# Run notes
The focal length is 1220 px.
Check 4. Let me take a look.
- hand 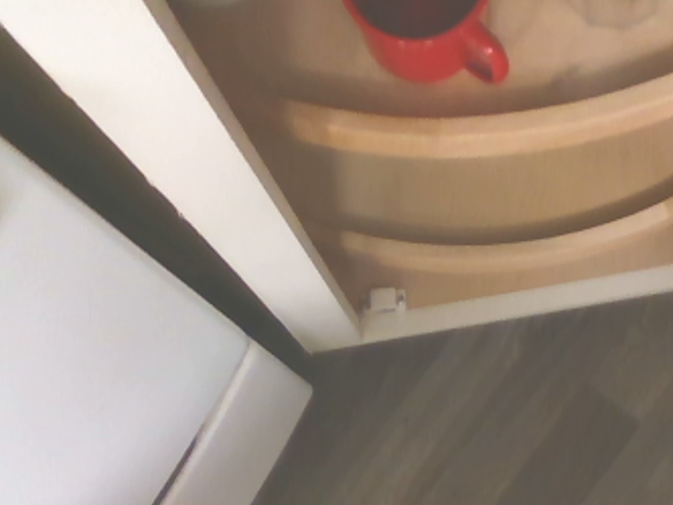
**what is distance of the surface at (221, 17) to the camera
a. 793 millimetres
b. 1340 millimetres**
a.

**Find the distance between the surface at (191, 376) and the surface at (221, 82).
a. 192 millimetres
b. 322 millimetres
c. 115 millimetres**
a.

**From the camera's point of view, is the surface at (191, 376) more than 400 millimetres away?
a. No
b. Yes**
b.

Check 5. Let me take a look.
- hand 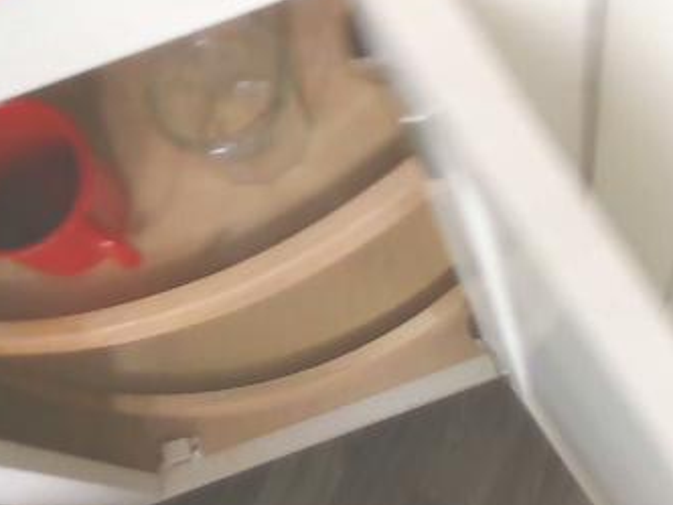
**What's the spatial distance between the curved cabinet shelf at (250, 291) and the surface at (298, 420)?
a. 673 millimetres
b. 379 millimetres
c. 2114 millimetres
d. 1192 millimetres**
b.

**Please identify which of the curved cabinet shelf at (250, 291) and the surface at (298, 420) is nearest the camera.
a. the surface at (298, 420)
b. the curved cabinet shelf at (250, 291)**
b.

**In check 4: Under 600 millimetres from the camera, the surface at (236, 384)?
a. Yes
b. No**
b.

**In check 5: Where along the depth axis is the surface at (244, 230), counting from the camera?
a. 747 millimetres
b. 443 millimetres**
a.

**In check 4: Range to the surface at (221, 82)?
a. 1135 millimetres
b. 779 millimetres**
b.

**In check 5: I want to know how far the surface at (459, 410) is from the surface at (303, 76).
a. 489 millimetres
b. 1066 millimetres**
a.

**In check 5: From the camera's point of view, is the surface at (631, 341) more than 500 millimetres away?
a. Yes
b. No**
b.

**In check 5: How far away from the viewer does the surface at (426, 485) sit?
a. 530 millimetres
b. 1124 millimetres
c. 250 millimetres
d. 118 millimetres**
b.

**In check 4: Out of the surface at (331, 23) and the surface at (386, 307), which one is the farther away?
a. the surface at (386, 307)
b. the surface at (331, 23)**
a.

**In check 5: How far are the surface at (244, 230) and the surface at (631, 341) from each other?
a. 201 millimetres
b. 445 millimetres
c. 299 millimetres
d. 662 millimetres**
b.

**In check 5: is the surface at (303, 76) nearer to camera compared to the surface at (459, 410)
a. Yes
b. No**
a.

